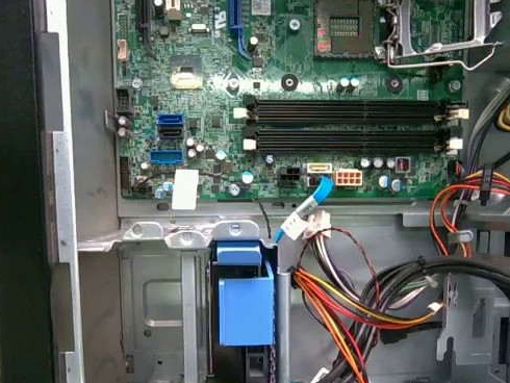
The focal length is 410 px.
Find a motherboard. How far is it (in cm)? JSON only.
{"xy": [266, 92], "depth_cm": 28.7}
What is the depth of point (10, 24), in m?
0.129
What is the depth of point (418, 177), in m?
0.298
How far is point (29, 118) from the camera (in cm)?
13.2
